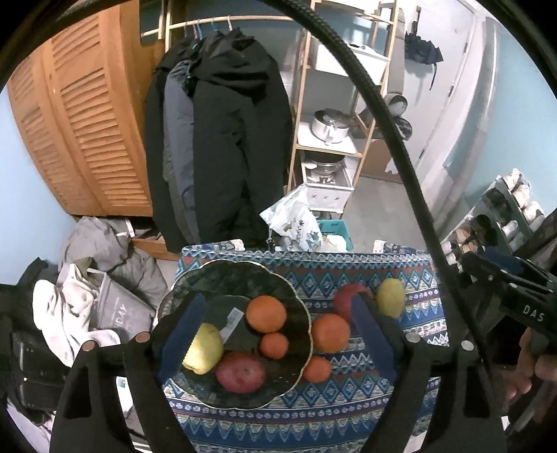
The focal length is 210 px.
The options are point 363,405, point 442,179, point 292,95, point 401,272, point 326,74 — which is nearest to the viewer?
point 363,405

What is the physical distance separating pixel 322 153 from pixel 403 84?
1.642 feet

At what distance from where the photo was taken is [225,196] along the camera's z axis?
0.639 m

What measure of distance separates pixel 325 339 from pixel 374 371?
0.457ft

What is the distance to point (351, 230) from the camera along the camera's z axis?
1.435 meters

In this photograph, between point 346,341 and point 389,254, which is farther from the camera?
point 389,254

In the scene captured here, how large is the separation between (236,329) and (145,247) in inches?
38.83

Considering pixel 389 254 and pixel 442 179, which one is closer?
pixel 389 254

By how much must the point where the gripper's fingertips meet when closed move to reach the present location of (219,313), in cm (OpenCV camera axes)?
(-10.1, 10.3, 21.6)

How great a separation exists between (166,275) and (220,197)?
2.526 ft

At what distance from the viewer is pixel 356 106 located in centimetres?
82.9

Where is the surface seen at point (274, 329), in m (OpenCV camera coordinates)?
(-0.005, 0.149, 0.313)

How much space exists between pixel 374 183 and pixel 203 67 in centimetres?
176.1

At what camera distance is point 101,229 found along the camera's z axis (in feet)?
2.469

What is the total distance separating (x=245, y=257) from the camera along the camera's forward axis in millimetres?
402

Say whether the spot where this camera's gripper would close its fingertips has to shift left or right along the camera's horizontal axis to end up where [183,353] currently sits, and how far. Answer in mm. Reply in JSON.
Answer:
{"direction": "left", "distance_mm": 41}

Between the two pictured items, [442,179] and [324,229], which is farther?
[442,179]

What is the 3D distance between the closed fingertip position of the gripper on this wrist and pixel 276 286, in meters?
0.232

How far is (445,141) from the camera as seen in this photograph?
1249mm

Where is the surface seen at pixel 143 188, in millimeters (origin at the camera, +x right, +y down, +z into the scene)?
(-517, -178, 694)

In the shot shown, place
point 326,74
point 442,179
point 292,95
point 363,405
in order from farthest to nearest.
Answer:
point 442,179 → point 292,95 → point 326,74 → point 363,405

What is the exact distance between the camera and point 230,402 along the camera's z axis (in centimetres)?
24.2

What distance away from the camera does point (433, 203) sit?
154.3 cm

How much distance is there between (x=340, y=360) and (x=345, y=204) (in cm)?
76.5

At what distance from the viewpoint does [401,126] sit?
0.677 meters

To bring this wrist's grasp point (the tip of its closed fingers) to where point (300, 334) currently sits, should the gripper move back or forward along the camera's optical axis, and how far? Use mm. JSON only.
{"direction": "forward", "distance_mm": 189}

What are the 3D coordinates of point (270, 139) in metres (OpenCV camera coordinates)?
(-0.024, -0.330, 0.692)
